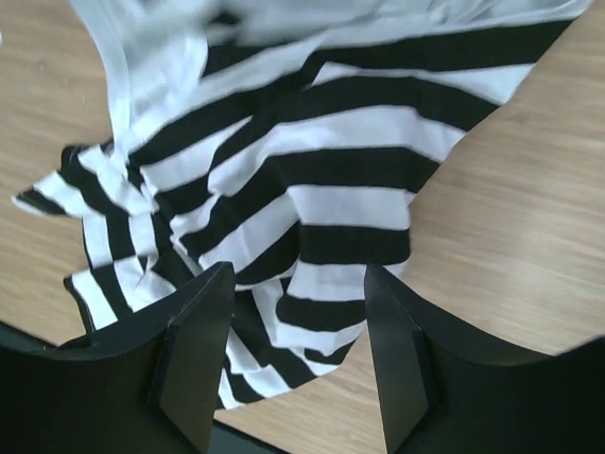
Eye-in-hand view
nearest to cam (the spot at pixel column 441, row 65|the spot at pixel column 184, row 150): the spot at pixel column 441, row 65
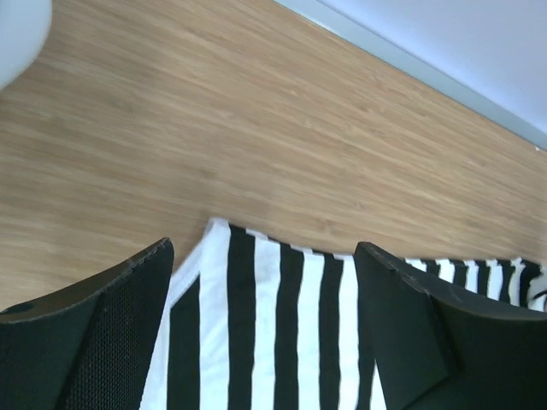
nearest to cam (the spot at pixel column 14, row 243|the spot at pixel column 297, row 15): the spot at pixel column 14, row 243
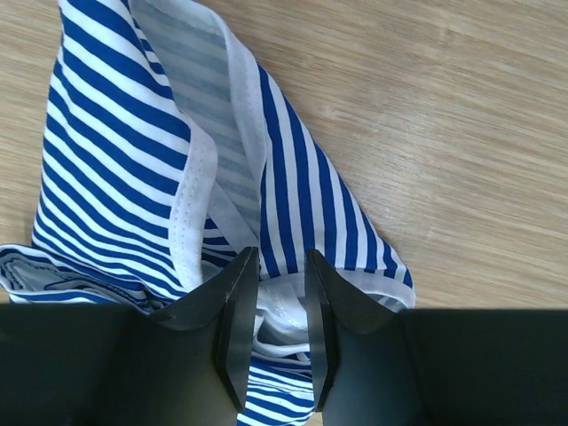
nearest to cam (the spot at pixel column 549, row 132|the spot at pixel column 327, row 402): the spot at pixel column 327, row 402
